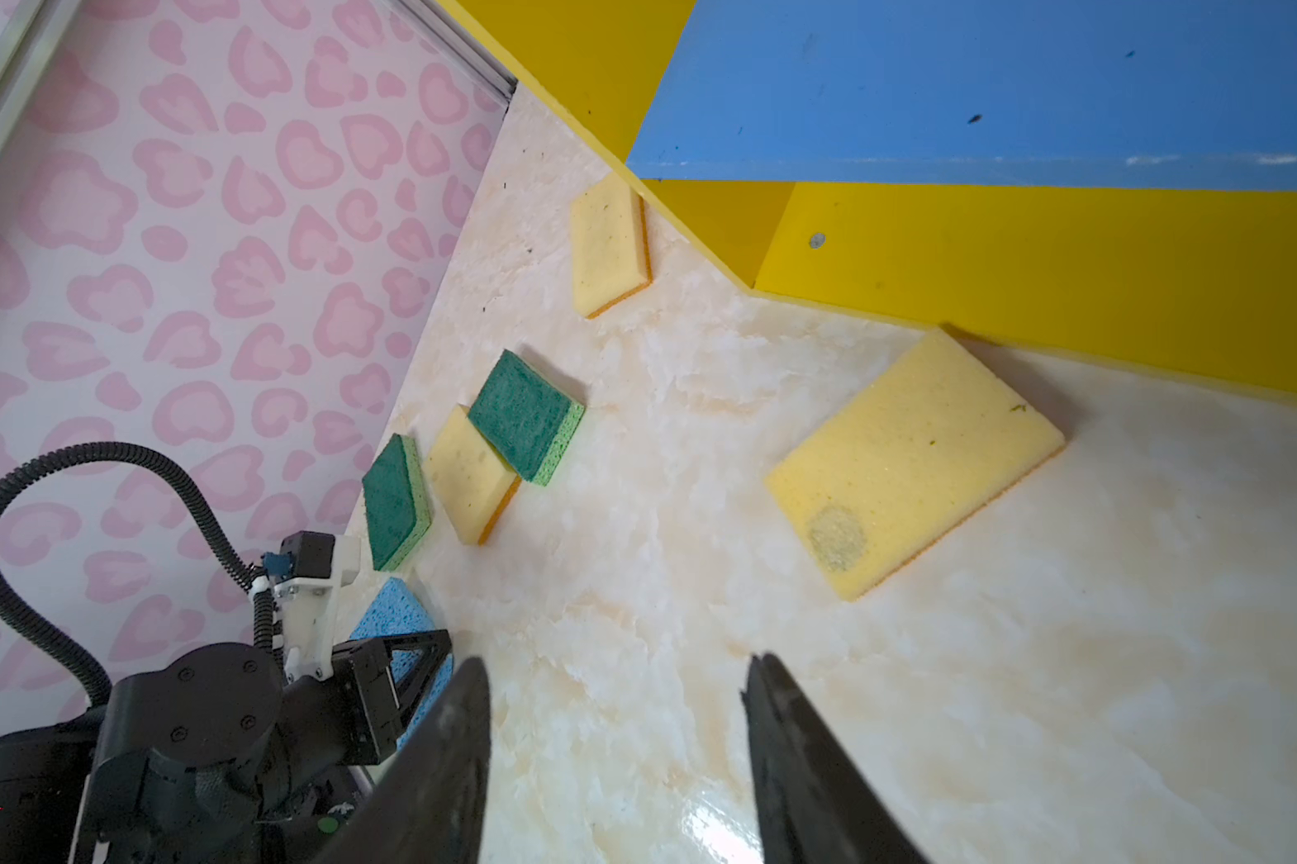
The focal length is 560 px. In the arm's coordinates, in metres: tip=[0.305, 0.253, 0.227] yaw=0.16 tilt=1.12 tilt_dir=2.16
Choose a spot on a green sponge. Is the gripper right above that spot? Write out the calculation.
Green sponge: pixel (523, 415)
Where the gripper would land: (941, 685)
Offset right in the image ≈ -0.261 m
Offset up in the image ≈ 0.188 m
Image right, in the arm's axes = (cos(yaw), sin(yaw)) = (cos(0.16), sin(0.16)) = (0.987, 0.159)
Image up, in the arm's axes = (-sin(yaw), cos(yaw)) = (-0.159, 0.987)
Move = offset right × image right + offset up × image up = -0.261 × (0.987, 0.159) + 0.188 × (-0.159, 0.987) = (-0.287, 0.144) m
Target = tip + move = (0.305, 0.253) + (-0.287, 0.144) = (0.018, 0.397) m
Distance to move = √((-0.287)² + 0.144²) = 0.321 m
Lined up (within 0.02 m)? 0.321 ≥ 0.02, so no
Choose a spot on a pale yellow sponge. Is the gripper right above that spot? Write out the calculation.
Pale yellow sponge: pixel (936, 435)
Where the gripper would land: (941, 685)
Offset right in the image ≈ 0.027 m
Offset up in the image ≈ 0.094 m
Image right, in the arm's axes = (cos(yaw), sin(yaw)) = (cos(0.16), sin(0.16)) = (0.987, 0.159)
Image up, in the arm's axes = (-sin(yaw), cos(yaw)) = (-0.159, 0.987)
Move = offset right × image right + offset up × image up = 0.027 × (0.987, 0.159) + 0.094 × (-0.159, 0.987) = (0.012, 0.097) m
Target = tip + move = (0.305, 0.253) + (0.012, 0.097) = (0.317, 0.350) m
Distance to move = √(0.012² + 0.097²) = 0.098 m
Lined up (within 0.02 m)? 0.098 ≥ 0.02, so no
